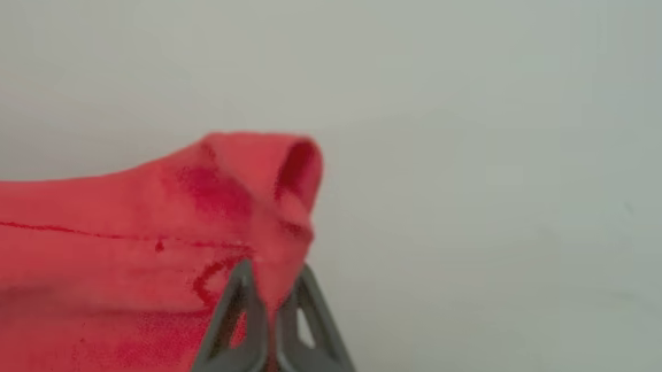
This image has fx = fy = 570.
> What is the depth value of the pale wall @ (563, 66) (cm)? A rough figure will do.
24 cm
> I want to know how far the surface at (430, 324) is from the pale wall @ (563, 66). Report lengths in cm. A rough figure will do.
16 cm
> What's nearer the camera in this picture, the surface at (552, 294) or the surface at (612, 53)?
the surface at (612, 53)
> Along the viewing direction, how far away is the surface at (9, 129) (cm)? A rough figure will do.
28 cm
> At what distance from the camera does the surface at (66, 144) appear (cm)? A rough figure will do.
28 cm
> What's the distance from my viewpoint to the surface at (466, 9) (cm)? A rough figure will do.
23 cm
